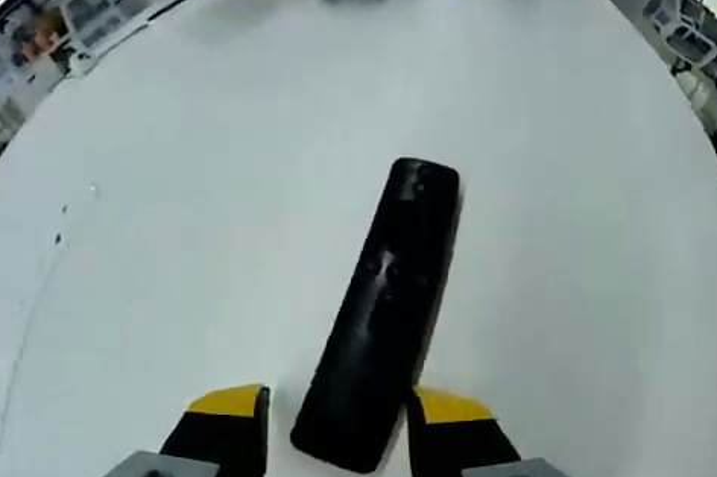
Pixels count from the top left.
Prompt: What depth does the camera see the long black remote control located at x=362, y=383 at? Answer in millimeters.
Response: 115 millimeters

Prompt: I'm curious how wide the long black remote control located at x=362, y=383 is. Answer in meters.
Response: 0.038 meters

